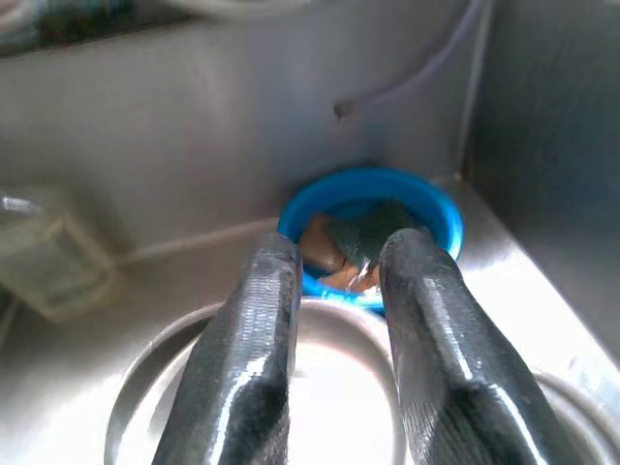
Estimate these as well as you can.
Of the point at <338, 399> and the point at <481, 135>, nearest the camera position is the point at <338, 399>.
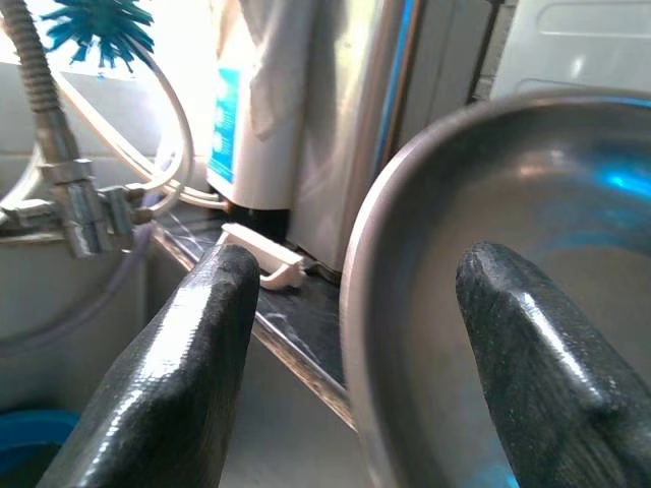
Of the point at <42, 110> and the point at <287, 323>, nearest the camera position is the point at <42, 110>.
